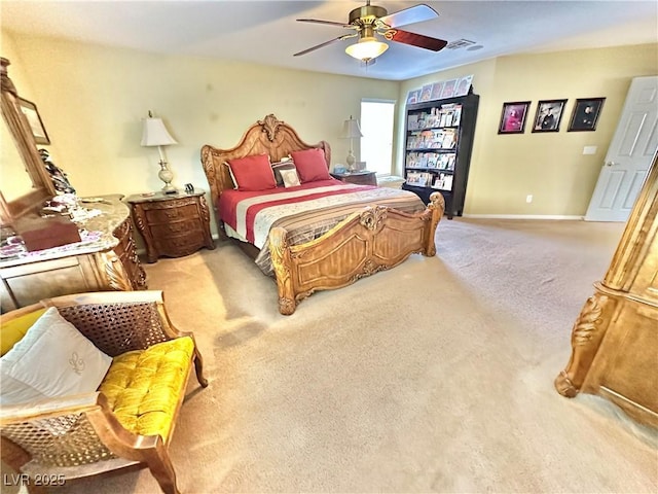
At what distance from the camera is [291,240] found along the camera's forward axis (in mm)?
2148

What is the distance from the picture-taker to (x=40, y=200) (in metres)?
1.97

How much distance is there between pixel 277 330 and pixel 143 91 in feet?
9.94

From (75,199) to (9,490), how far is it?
182 cm

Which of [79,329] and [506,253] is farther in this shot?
[506,253]

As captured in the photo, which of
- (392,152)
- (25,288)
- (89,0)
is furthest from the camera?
(392,152)

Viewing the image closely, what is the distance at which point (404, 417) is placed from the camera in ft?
4.60

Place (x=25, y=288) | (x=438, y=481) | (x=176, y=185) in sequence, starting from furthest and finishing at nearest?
(x=176, y=185), (x=25, y=288), (x=438, y=481)

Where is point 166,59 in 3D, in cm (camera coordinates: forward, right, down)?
(303, -181, -209)

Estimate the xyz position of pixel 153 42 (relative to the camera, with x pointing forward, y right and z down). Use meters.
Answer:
(2.66, -1.71, -1.99)

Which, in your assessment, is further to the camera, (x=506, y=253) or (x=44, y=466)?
(x=506, y=253)

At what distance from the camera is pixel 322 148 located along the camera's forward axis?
4.27 metres

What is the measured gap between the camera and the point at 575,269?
2.81m

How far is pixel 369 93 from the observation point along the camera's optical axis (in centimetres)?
478

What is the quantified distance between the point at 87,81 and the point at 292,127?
7.56 ft

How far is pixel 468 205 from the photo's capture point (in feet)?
15.0

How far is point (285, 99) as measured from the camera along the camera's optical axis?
3.90m

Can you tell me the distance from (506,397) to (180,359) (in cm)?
171

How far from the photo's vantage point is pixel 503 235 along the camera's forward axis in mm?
3771

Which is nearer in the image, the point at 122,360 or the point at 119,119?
the point at 122,360

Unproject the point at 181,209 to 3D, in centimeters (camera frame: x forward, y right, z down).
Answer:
(311, -168, -43)

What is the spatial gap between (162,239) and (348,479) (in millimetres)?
2995

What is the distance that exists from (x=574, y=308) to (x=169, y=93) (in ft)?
14.9
